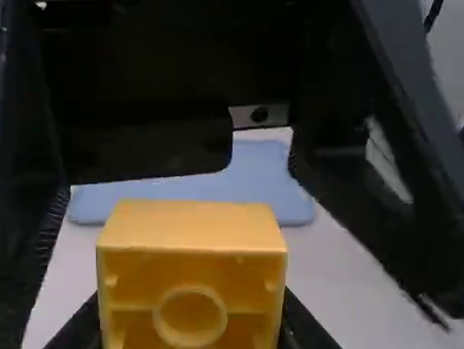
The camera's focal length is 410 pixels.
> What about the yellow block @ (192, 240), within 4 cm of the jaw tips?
yep
